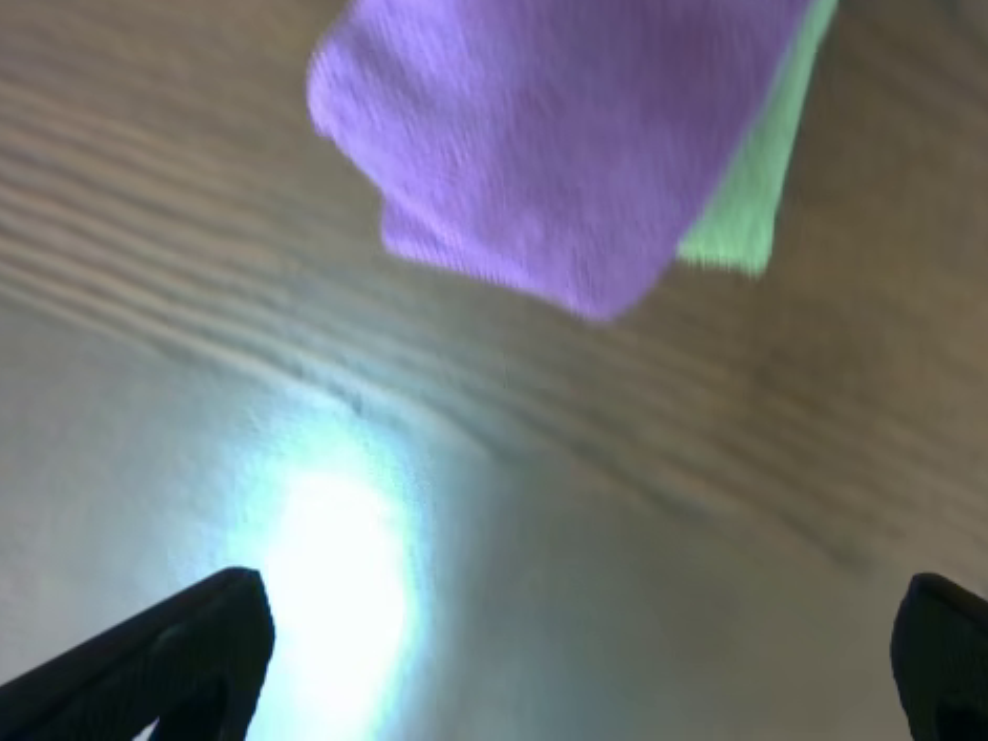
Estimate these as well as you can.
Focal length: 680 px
How far in front of the end effector tip, along its axis, is the lime-green cloth at x=726, y=244?
=> 7.1 inches.
does the gripper's pointing line pass within 0.9 inches of the lime-green cloth at x=726, y=244
=> No.
